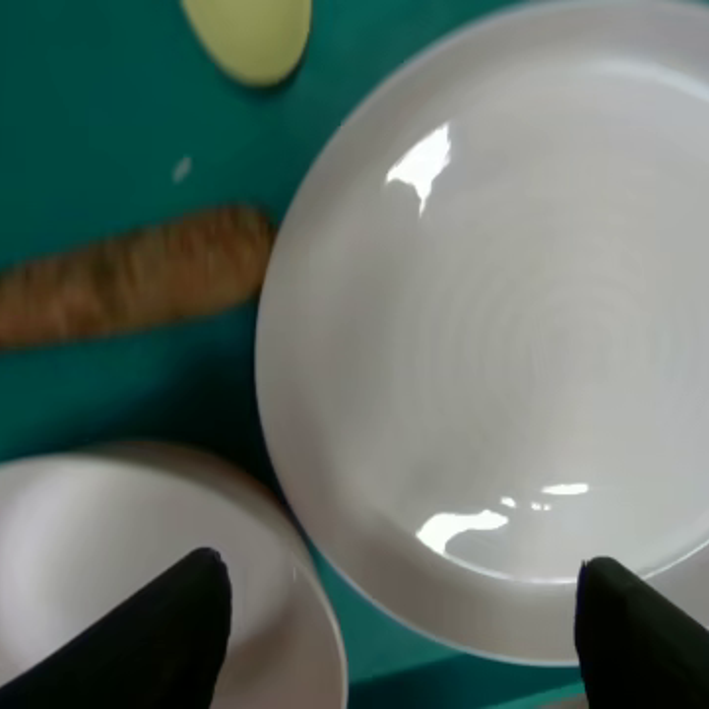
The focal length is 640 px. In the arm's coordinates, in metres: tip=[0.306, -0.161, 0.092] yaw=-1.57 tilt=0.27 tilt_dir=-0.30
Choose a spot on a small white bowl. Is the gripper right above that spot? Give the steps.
Small white bowl: pixel (24, 550)
Where the gripper would land: (375, 407)
Offset right in the image ≈ -0.094 m
Offset up in the image ≈ -0.033 m
Image right, in the arm's axes = (cos(yaw), sin(yaw)) = (cos(-1.57), sin(-1.57)) = (0.001, -1.000)
Image up, in the arm's axes = (-sin(yaw), cos(yaw)) = (1.000, 0.001)
Move = offset right · image right + offset up · image up = -0.094 · (0.001, -1.000) + (-0.033) · (1.000, 0.001) = (-0.033, 0.094) m
New position = tip + move = (0.306, -0.161) + (-0.033, 0.094) = (0.273, -0.067) m
Length of the move = √((-0.033)² + 0.094²) = 0.100 m
Lined up (within 0.02 m)? 0.100 ≥ 0.02, so no
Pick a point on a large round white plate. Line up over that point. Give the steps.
Large round white plate: pixel (589, 308)
Where the gripper would land: (375, 407)
Offset right in the image ≈ 0.064 m
Offset up in the image ≈ 0.029 m
Image right, in the arm's axes = (cos(yaw), sin(yaw)) = (cos(-1.57), sin(-1.57)) = (0.001, -1.000)
Image up, in the arm's axes = (-sin(yaw), cos(yaw)) = (1.000, 0.001)
Move = offset right · image right + offset up · image up = 0.064 · (0.001, -1.000) + 0.029 · (1.000, 0.001) = (0.029, -0.064) m
New position = tip + move = (0.306, -0.161) + (0.029, -0.064) = (0.335, -0.225) m
Length of the move = √(0.029² + (-0.064)²) = 0.070 m
Already lined up (within 0.02 m)? 0.070 ≥ 0.02, so no
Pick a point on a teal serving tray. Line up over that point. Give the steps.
Teal serving tray: pixel (6, 119)
Where the gripper would land: (375, 407)
Offset right in the image ≈ -0.098 m
Offset up in the image ≈ 0.079 m
Image right, in the arm's axes = (cos(yaw), sin(yaw)) = (cos(-1.57), sin(-1.57)) = (0.001, -1.000)
Image up, in the arm's axes = (-sin(yaw), cos(yaw)) = (1.000, 0.001)
Move = offset right · image right + offset up · image up = -0.098 · (0.001, -1.000) + 0.079 · (1.000, 0.001) = (0.079, 0.098) m
New position = tip + move = (0.306, -0.161) + (0.079, 0.098) = (0.385, -0.063) m
Length of the move = √(0.079² + 0.098²) = 0.126 m
Already lined up (within 0.02 m)? 0.126 ≥ 0.02, so no
